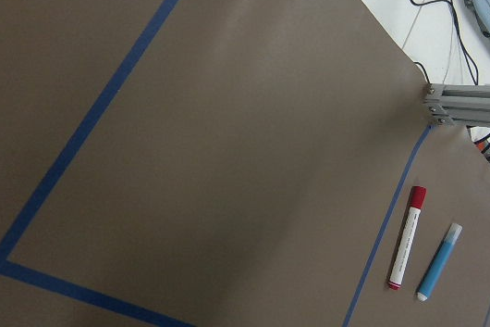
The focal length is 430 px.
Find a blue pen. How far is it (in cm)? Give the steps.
Pixel: (431, 278)
Opposite edges: (420, 299), (458, 224)
Size in the image = √((458 - 420)² + (299 - 224)²) = 84 px
Physical size ≈ 13.3 cm
Depth = focal length · physical size / size in the image = 430 · 13.3 / 84 = 68.1 cm
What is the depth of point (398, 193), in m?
0.59
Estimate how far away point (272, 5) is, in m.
0.43
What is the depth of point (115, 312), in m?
0.35
